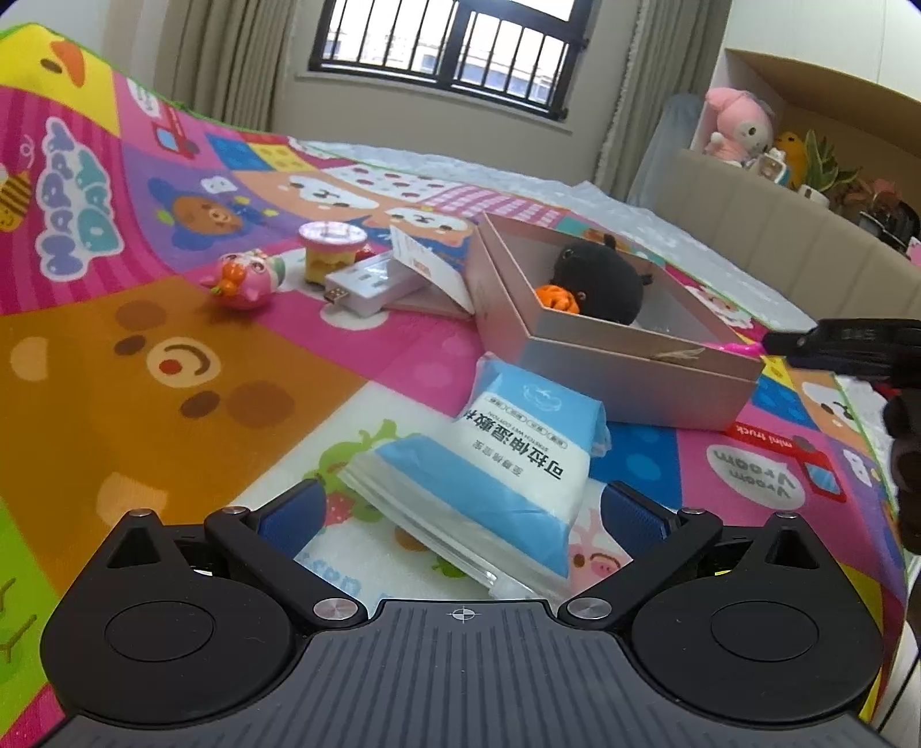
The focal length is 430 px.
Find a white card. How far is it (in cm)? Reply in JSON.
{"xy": [425, 265], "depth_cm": 31.8}
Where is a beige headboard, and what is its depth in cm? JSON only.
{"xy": [777, 231], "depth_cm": 102.6}
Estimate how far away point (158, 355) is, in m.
0.204
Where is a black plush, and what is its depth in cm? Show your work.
Location: (598, 277)
Edges: (565, 244), (637, 316)
Apparent size = √((637 − 565)² + (316 − 244)²) = 102 px
Physical size ≈ 9.0 cm
Depth = focal length × physical size / apparent size = 430 × 9.0 / 102 = 37.9 cm
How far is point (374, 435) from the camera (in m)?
0.207
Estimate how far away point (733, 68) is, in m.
1.150
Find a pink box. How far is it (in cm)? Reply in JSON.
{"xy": [633, 374], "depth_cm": 23.9}
